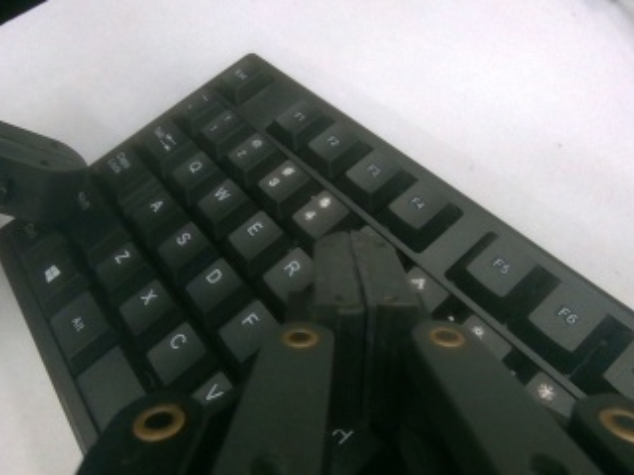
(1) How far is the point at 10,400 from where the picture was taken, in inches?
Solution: 5.4 inches
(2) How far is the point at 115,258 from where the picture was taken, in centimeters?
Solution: 13.8 centimeters
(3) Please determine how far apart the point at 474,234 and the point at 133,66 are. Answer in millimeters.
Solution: 200 millimeters
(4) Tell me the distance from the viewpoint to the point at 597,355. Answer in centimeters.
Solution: 9.9 centimeters
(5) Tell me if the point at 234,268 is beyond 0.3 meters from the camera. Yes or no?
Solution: no
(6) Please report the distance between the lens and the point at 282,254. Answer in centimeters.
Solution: 12.8 centimeters
